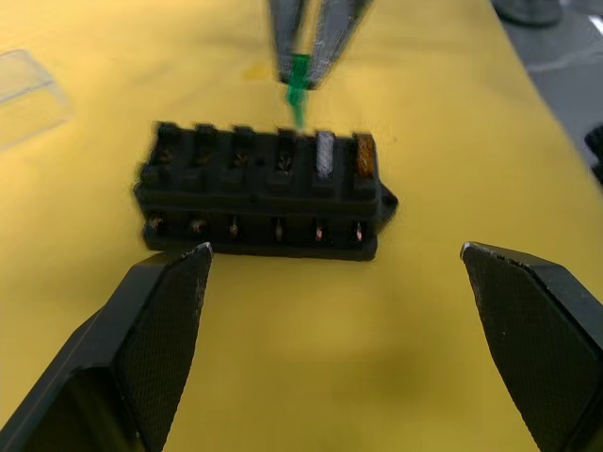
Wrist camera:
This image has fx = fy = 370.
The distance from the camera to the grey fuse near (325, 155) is 136 mm.
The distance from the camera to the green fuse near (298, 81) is 108 mm.
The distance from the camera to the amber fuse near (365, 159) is 134 mm.
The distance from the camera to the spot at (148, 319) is 65 mm.
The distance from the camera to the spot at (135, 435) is 62 mm.
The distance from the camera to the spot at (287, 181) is 130 mm.
